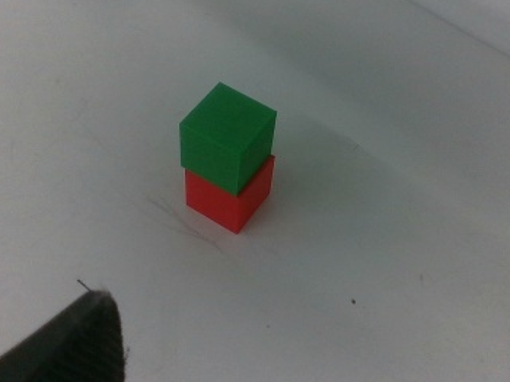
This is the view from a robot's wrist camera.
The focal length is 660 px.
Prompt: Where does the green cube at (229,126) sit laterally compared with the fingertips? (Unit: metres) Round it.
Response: Left: 0.04 metres.

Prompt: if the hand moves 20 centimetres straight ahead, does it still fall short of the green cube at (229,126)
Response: Yes.

